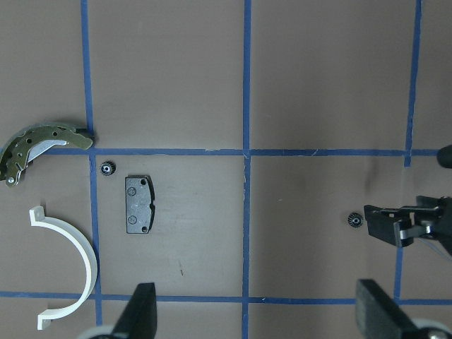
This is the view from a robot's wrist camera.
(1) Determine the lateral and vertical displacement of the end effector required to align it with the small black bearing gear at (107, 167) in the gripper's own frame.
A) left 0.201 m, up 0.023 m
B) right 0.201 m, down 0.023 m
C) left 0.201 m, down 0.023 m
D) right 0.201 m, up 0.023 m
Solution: A)
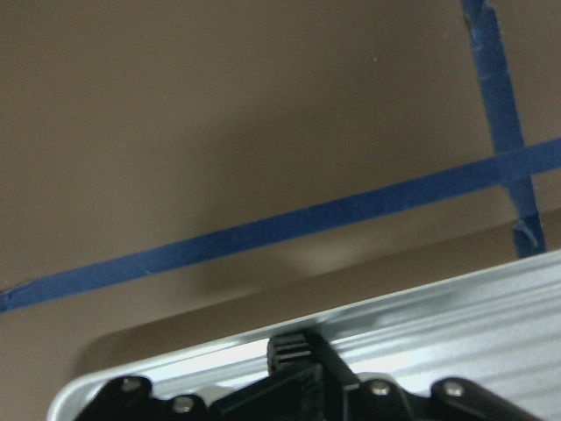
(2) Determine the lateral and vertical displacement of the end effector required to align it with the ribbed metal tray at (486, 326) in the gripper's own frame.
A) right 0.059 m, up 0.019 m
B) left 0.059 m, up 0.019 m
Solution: A)
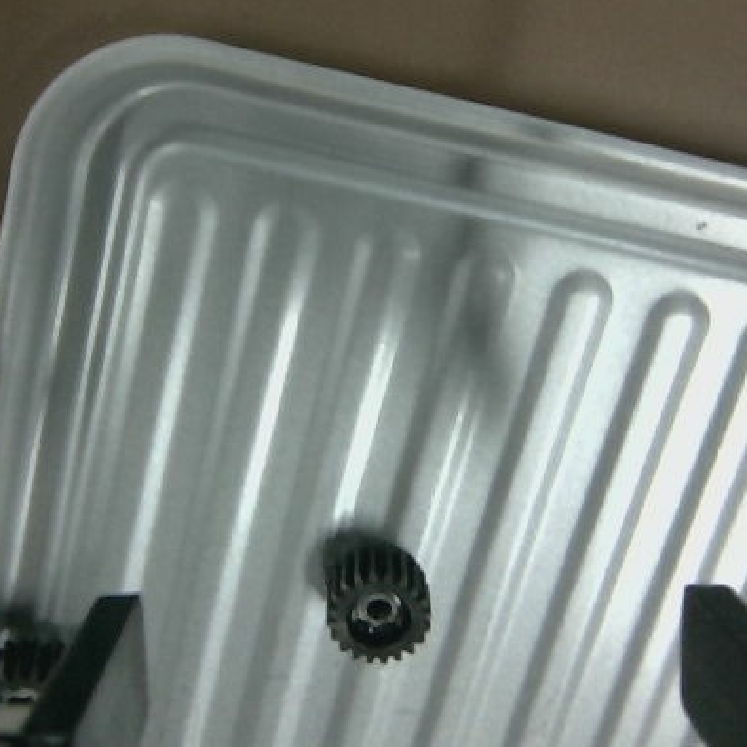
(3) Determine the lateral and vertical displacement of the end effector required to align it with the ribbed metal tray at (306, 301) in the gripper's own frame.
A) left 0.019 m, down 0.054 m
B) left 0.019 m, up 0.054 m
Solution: B)
